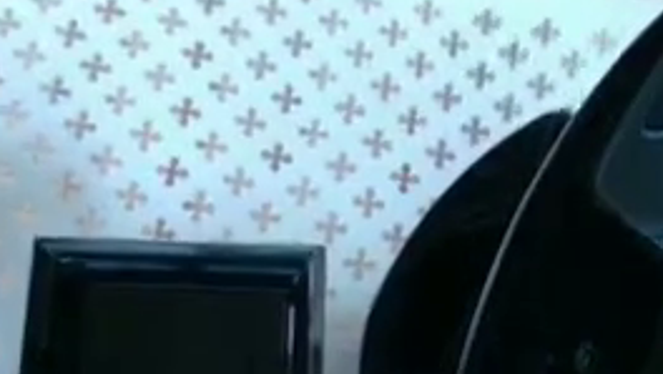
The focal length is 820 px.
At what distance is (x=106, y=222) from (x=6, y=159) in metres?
0.029

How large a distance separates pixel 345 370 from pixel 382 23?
0.092 metres

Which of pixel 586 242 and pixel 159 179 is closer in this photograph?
pixel 586 242

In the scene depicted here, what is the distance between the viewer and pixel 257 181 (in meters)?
0.201

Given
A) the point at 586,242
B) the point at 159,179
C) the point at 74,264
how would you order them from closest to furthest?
the point at 586,242, the point at 74,264, the point at 159,179

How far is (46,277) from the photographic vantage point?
176mm

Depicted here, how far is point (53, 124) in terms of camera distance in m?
0.205

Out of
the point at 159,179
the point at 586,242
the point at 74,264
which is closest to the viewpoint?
the point at 586,242

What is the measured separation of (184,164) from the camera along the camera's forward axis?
7.97 inches

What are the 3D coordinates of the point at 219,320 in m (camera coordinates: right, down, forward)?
(-0.024, 0.029, 0.179)

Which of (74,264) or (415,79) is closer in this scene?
(74,264)

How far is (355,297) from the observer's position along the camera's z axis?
19.1cm

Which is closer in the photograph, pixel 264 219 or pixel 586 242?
pixel 586 242

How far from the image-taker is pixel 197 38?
21.6 centimetres

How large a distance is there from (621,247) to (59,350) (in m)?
0.116

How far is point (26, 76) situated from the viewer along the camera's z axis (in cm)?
21.0

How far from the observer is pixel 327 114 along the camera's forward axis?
20.9 cm

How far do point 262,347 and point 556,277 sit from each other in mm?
79

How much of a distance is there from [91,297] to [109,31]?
7.3cm

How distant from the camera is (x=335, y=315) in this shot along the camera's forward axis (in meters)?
0.189

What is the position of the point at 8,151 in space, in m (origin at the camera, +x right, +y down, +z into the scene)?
(-0.077, -0.008, 0.202)

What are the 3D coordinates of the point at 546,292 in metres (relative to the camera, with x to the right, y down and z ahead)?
(0.032, 0.016, 0.118)
